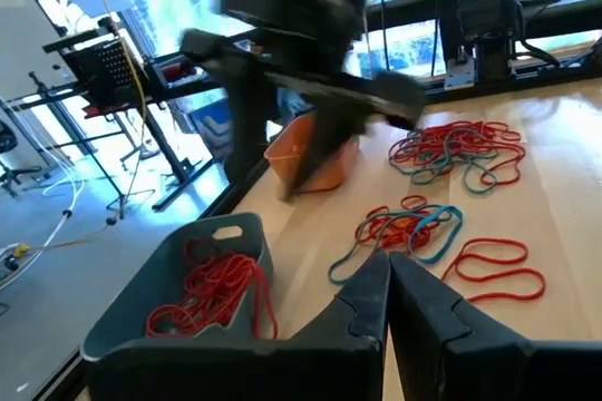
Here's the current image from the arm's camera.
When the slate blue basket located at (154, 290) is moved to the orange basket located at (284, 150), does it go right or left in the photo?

right

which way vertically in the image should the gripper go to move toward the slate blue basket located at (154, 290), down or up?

down

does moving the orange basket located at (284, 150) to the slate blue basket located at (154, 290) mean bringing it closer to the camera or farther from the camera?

closer

